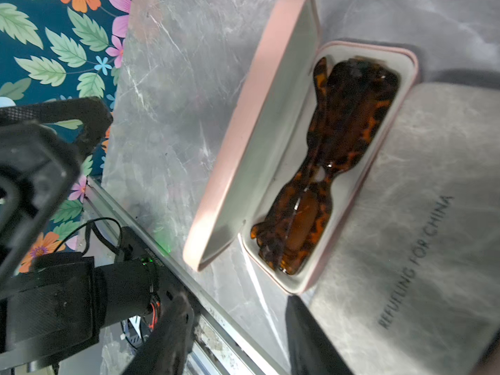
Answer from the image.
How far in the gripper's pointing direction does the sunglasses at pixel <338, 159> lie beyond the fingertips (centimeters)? 8.0
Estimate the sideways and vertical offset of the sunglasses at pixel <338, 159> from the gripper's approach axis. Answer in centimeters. right by 7.2, up by 2.8
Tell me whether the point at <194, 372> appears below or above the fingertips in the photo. Below.
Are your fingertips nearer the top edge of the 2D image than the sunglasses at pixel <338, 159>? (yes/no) No.
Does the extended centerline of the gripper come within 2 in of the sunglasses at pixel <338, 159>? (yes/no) No.
